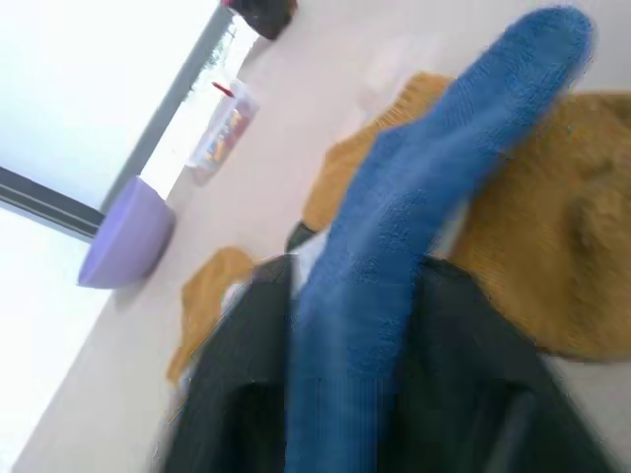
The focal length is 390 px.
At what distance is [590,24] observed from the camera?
0.320 feet

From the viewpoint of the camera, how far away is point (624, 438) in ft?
0.254

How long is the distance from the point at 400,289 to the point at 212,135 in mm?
342

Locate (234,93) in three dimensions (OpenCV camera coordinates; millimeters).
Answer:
(-81, -147, 393)

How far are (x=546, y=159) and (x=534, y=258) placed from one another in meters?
0.027

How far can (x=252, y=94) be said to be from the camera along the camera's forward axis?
404 mm

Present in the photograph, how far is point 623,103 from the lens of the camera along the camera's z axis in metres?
0.097

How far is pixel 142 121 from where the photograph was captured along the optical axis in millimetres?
633

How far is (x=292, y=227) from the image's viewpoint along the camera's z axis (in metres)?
0.215

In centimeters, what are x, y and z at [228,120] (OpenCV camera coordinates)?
(-8.3, -11.4, 37.4)

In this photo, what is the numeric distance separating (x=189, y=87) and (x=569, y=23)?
0.644 metres

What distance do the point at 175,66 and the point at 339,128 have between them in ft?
1.720

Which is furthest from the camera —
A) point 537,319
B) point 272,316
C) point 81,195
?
point 81,195

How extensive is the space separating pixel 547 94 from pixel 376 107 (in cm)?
12.0

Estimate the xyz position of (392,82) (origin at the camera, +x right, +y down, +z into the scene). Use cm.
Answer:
(4.2, -8.4, 20.7)

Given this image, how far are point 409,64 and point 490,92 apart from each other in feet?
0.357

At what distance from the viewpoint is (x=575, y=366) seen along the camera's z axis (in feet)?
0.281

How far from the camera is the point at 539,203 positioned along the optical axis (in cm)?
9.6

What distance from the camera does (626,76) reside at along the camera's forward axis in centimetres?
10.1

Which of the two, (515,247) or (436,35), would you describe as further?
(436,35)

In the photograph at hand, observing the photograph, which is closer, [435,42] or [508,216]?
[508,216]

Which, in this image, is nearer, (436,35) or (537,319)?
(537,319)

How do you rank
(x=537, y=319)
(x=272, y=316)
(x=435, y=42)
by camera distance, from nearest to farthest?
(x=272, y=316)
(x=537, y=319)
(x=435, y=42)
